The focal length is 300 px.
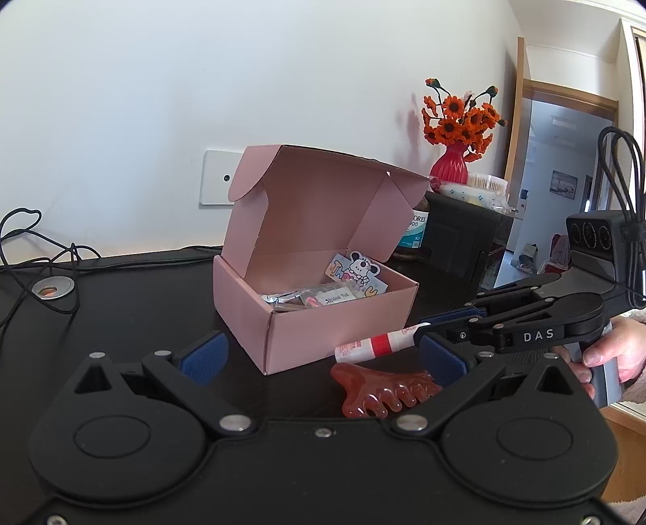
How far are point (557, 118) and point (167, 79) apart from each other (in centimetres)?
418.6

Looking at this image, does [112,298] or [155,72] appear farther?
[155,72]

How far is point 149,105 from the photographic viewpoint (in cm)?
34.0

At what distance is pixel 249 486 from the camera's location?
0.042m

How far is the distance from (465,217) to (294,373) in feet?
1.678

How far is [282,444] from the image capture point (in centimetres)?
5.4

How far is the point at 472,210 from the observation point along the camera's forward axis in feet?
1.861

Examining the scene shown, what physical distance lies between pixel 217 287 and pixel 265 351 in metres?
0.097

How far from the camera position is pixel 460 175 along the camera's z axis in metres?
0.738

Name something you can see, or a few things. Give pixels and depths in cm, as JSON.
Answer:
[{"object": "brown comb", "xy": [383, 387], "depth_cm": 20.7}, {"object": "counter", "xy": [121, 307], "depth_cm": 25.5}]

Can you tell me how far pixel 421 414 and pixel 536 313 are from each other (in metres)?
0.158

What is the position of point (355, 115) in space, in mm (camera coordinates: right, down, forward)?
(72, -338, 627)

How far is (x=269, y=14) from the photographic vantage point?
0.397m

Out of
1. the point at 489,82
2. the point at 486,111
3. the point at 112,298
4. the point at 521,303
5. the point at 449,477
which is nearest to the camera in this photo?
the point at 449,477

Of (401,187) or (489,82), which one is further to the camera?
(489,82)

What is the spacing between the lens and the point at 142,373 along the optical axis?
0.077 meters

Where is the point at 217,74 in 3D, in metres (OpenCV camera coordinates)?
(-0.170, -0.304, 0.392)

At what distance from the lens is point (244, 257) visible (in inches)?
9.34
